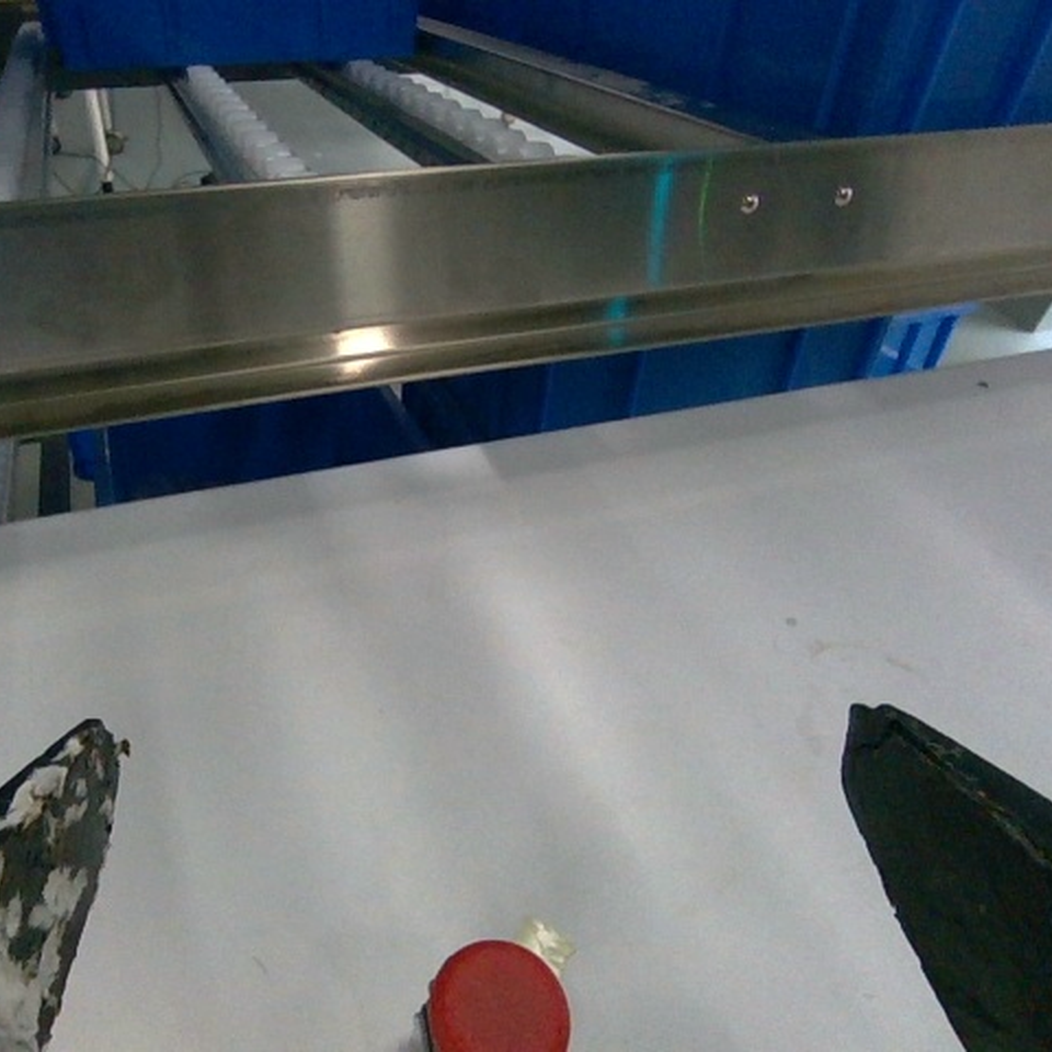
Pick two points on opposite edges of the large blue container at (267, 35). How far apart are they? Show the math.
Real size: about 32.3 cm
Edges: (49, 35), (413, 35)
Apparent size = 413 - 49 = 364 px
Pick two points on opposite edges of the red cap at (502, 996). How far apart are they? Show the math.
Real size: about 3.6 cm
Edges: (430, 996), (564, 996)
Apparent size = 564 - 430 = 134 px
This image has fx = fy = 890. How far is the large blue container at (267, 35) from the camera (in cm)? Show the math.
Depth = focal length * real size / apparent size = 890 * 32.3 / 364 = 79.0 cm
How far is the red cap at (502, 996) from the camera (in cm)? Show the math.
Depth = focal length * real size / apparent size = 890 * 3.6 / 134 = 23.9 cm
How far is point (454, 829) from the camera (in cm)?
34.9
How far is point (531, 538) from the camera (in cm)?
47.4
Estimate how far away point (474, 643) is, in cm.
41.9
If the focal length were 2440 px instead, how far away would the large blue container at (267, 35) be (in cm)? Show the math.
Depth = focal length * real size / apparent size = 2440 * 32.3 / 364 = 216.5 cm
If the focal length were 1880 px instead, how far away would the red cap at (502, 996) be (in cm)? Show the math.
Depth = focal length * real size / apparent size = 1880 * 3.6 / 134 = 50.5 cm
